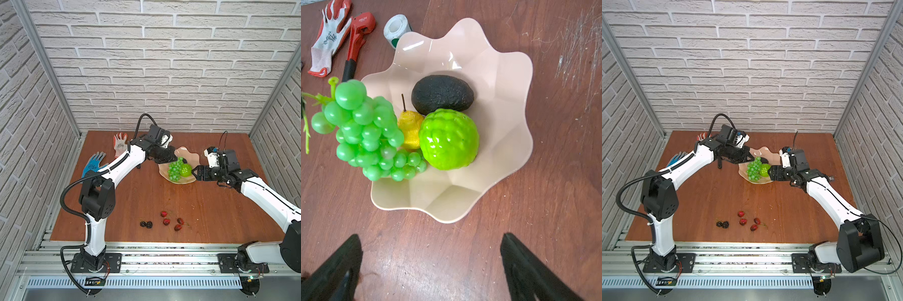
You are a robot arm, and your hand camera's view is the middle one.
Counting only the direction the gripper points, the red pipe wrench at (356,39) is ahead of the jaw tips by 38.4 centimeters.
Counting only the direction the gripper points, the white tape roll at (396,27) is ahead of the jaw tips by 33.5 centimeters.
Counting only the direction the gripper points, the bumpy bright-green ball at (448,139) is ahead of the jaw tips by 10.9 centimeters.
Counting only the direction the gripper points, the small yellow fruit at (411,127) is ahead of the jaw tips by 15.5 centimeters.
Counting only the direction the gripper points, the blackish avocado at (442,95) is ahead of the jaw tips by 16.8 centimeters.
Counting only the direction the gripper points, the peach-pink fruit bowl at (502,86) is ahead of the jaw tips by 16.2 centimeters.
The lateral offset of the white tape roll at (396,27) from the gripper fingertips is 6.4 centimeters to the left.
